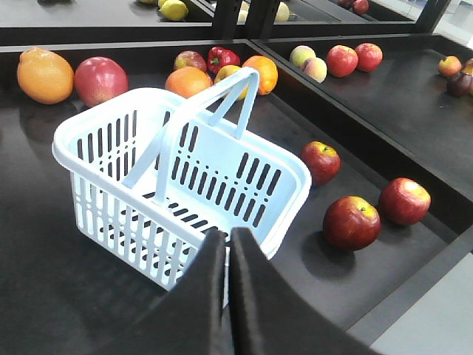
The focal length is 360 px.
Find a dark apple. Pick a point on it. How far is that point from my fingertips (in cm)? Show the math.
Where the fingertips would meet: at (228, 253), depth ~ 12.0 cm
Dark apple: at (352, 221), depth ~ 51.4 cm
Forward = object depth - fingertip depth = 51.4 - 12.0 = 39.4 cm
Right of the fingertips ~ 17.4 cm
Down from the fingertips ~ 5.2 cm
Total distance = sqrt(forward**2 + right**2 + down**2) = sqrt(39.4**2 + 17.4**2 + 5.2**2) = 43.4 cm
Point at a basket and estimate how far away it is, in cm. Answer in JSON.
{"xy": [165, 171], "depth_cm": 31.9}
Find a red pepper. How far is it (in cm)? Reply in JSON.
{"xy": [220, 57], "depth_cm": 88.6}
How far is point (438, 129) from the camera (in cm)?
99.1
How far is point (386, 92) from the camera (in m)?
1.106
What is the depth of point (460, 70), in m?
1.328
